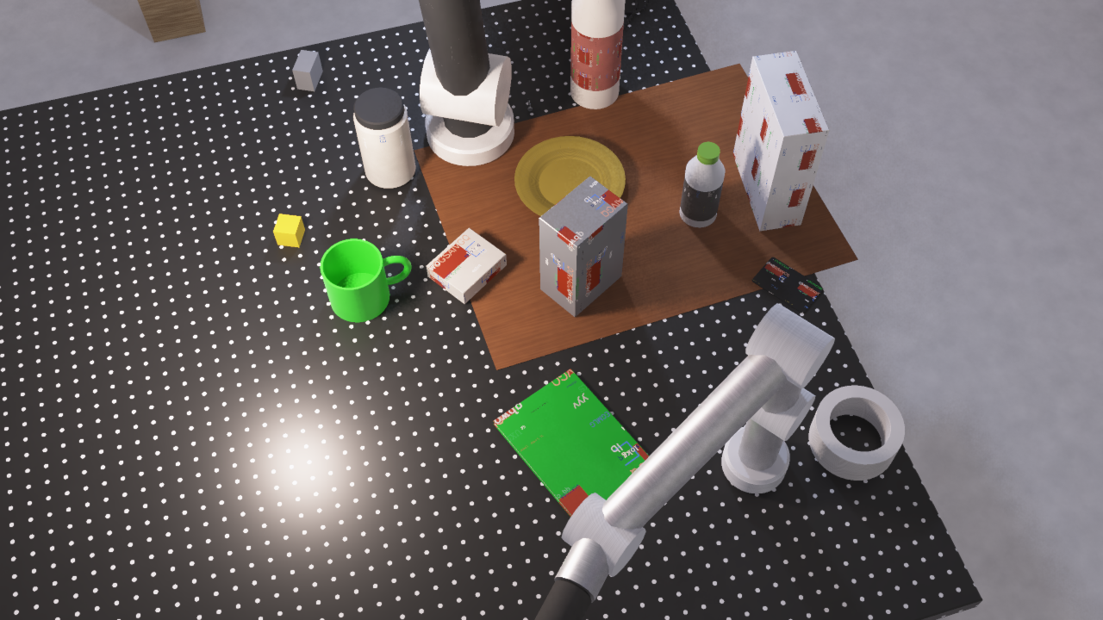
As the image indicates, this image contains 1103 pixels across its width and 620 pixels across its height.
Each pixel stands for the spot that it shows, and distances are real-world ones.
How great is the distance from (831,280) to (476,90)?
122.7cm

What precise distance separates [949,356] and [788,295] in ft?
3.352

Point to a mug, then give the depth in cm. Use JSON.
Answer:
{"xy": [358, 271], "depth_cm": 161.5}

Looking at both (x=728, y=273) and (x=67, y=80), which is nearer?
(x=728, y=273)

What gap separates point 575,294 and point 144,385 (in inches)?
22.95

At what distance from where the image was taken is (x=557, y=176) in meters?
1.708

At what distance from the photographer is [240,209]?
168.3 centimetres

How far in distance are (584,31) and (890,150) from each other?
1.360 meters

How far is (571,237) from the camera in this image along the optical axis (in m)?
1.449

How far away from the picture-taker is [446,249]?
160.9 centimetres

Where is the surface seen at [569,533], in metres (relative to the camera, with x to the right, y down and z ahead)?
(0.019, 0.239, 1.231)

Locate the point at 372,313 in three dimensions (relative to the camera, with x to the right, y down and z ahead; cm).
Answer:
(-24.4, 0.4, 157.1)

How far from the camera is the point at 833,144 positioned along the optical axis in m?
2.787

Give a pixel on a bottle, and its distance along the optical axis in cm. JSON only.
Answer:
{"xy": [702, 187], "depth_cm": 158.5}

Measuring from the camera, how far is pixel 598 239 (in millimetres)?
1477

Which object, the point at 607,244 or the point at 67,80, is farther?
the point at 67,80

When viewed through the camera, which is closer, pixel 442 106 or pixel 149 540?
pixel 149 540

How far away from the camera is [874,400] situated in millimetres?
1458

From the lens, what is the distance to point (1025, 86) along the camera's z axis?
2886 millimetres
